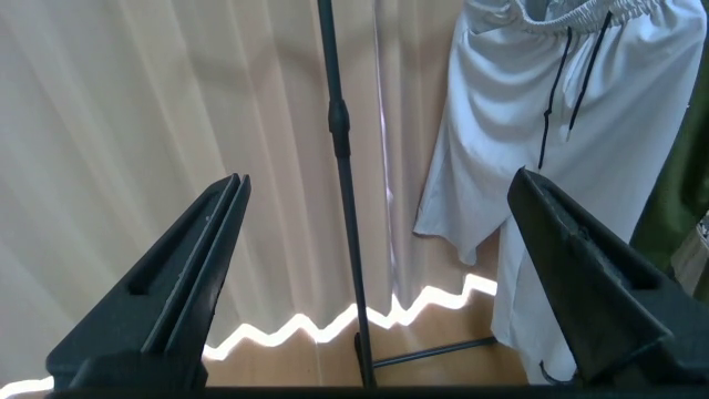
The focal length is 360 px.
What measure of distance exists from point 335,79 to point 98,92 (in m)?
0.49

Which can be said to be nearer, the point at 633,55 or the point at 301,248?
the point at 633,55

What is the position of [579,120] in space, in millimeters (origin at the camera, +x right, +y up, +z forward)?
(317, 107, 496)

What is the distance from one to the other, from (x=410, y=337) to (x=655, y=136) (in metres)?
0.80

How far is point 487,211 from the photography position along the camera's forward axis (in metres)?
0.74

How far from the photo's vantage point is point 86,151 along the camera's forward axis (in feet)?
2.33

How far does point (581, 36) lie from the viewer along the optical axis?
18.14 inches

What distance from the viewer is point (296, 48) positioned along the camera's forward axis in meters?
0.68

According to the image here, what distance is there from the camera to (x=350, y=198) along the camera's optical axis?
560 millimetres

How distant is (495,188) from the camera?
698 millimetres

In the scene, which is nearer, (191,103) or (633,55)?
(633,55)

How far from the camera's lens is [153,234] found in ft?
2.77

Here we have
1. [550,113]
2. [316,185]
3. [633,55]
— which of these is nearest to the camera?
[633,55]

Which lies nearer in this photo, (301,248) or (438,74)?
(438,74)

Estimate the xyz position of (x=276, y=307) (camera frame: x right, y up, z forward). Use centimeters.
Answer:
(-21.8, -31.9, 104.1)

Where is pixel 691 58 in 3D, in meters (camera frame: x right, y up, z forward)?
(0.357, 0.146, 0.374)

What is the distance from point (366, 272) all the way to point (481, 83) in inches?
22.86

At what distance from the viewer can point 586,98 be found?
0.47 m

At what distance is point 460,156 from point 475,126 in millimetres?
80

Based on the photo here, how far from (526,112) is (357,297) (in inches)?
17.34

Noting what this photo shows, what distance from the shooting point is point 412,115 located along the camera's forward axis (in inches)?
30.75

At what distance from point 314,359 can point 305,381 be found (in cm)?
6.1

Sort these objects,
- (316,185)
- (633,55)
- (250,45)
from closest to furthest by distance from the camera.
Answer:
(633,55) → (250,45) → (316,185)
